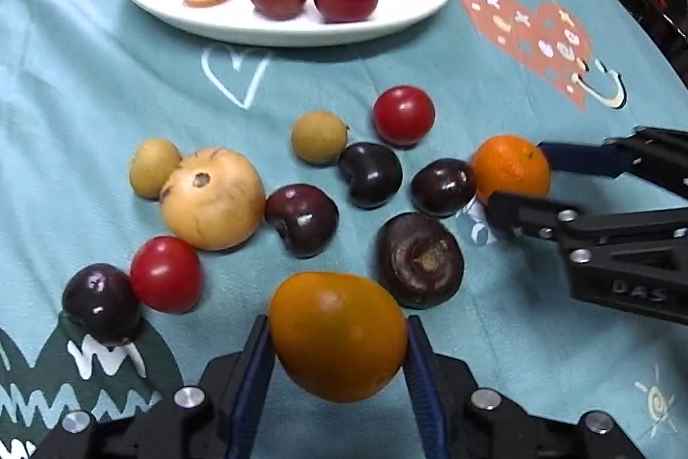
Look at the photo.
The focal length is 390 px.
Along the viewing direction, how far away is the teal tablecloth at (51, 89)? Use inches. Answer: I'd say 7.2 in.
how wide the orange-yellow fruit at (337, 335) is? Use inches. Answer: I'd estimate 1.5 in.
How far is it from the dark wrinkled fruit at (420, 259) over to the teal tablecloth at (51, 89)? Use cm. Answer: I'd say 23.4 cm.
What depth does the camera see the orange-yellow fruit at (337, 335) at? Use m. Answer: 0.096 m from the camera.
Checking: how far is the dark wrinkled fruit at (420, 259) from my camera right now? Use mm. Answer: I'd estimate 161 mm.
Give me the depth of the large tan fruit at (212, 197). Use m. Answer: Depth: 0.146 m.
